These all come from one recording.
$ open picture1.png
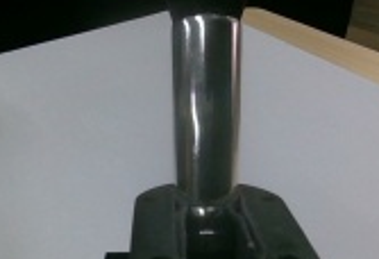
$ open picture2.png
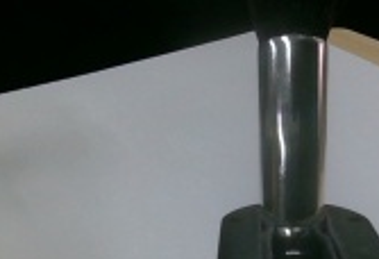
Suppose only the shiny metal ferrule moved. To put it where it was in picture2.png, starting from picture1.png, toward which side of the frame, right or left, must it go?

right

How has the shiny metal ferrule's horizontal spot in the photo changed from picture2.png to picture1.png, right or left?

left

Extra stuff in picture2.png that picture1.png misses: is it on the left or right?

left

